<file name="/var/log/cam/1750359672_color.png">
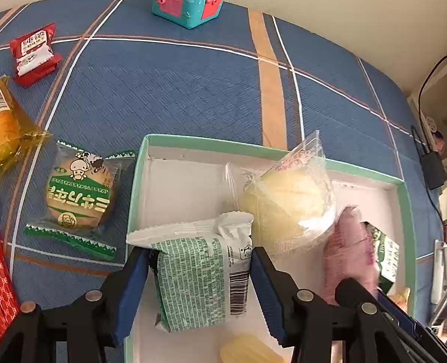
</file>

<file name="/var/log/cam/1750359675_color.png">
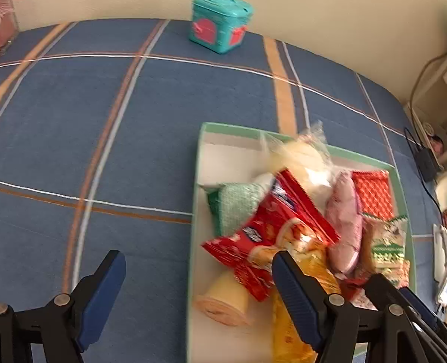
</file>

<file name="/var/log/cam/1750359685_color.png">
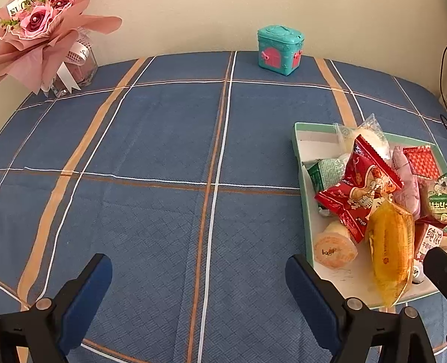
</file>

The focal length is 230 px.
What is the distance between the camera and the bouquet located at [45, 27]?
Its depth is about 0.258 m.
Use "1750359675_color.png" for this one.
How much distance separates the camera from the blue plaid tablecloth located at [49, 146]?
About 0.200 m from the camera.
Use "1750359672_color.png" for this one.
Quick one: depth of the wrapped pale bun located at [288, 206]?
The wrapped pale bun located at [288, 206] sits about 0.130 m away.
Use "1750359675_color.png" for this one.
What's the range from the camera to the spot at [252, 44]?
Approximately 0.374 m.
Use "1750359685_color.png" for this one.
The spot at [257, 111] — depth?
0.348 m, roughly.
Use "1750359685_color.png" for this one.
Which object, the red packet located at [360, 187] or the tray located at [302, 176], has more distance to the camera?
It would be the tray.
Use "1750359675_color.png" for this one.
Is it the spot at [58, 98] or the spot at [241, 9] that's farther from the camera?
The spot at [241, 9] sits farther back.
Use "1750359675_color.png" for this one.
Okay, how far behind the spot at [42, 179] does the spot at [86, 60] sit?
Estimated 0.084 m.
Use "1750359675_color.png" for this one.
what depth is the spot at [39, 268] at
Approximately 0.148 m.
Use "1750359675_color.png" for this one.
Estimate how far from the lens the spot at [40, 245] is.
0.156 m from the camera.
